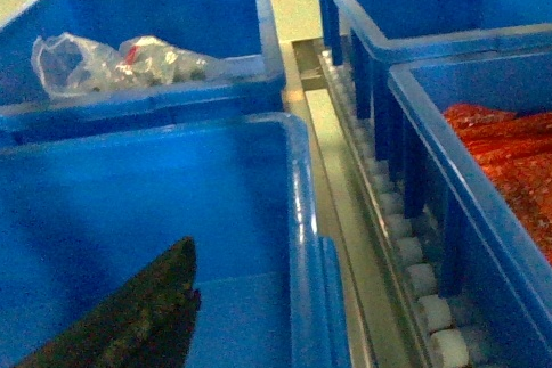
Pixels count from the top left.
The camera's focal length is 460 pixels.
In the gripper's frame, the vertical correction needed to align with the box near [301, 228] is 88 mm down.
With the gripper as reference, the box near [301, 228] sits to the left.
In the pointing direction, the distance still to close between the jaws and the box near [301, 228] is 111 mm.
